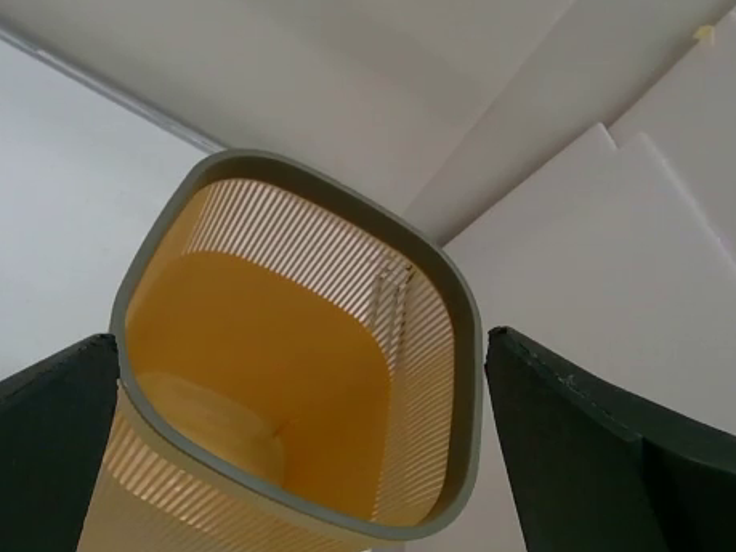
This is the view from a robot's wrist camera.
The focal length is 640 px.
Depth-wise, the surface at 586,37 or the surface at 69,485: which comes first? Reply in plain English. Comparing how far the surface at 586,37 and the surface at 69,485 are from the camera, the nearer is the surface at 69,485.
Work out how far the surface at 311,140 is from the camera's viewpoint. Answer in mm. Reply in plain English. As far as I can tell, the surface at 311,140 is 919 mm from the camera.
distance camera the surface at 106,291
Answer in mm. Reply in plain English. The surface at 106,291 has a depth from the camera of 675 mm.
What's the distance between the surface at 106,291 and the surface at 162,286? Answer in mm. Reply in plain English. The straight-line distance between the surface at 106,291 and the surface at 162,286 is 212 mm.
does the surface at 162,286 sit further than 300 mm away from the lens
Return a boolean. True
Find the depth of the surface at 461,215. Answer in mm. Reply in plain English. In this image, the depth of the surface at 461,215 is roughly 974 mm.
